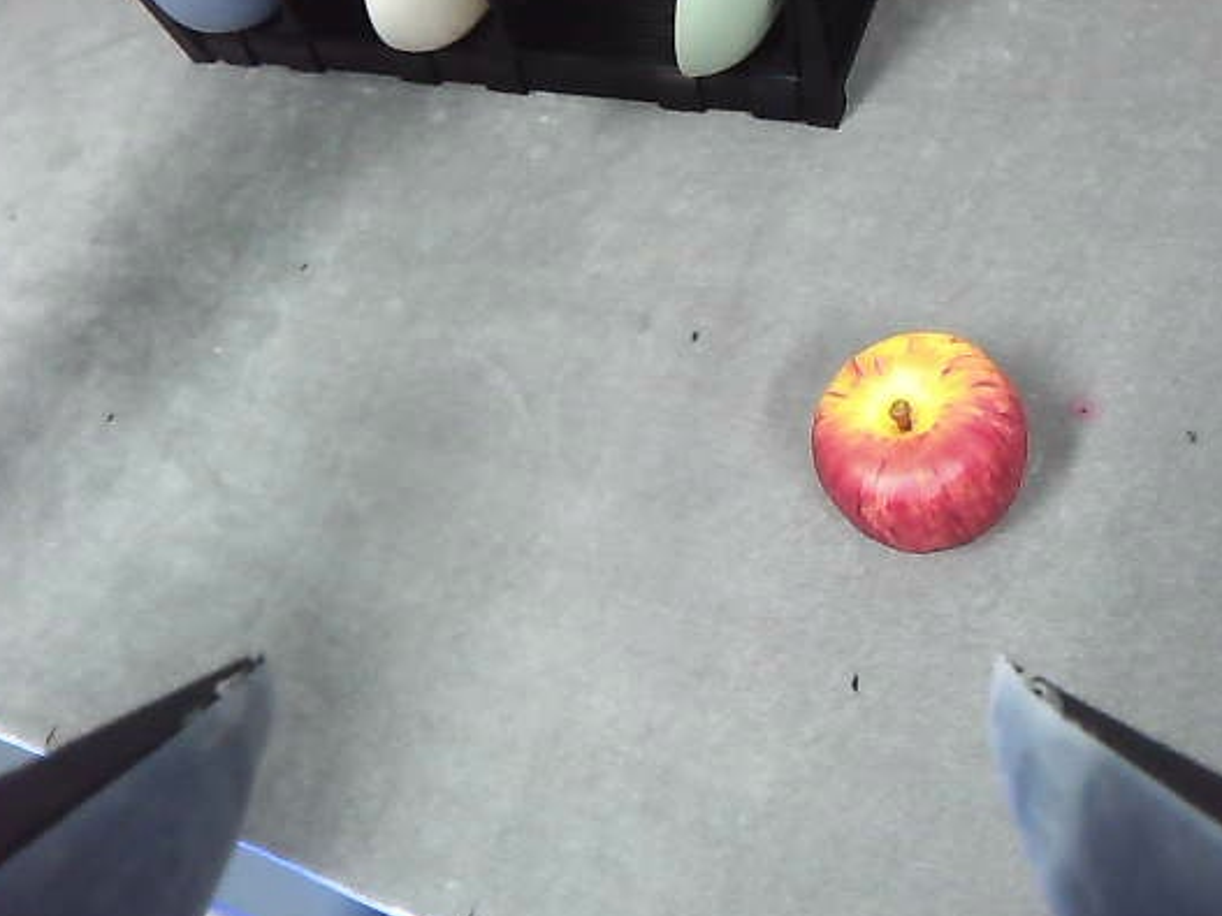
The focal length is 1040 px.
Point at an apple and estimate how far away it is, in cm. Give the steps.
Position in the image: (919, 441)
Opposite edges: (844, 363), (1000, 519)
Apparent span = √((1000 - 844)² + (519 - 363)²) = 221 px
True span ≈ 7.3 cm
Distance = focal length · true span / apparent span = 1040 · 7.3 / 221 = 34.4 cm
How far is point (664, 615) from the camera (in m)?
0.404
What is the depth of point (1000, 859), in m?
0.338
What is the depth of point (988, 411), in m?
0.331
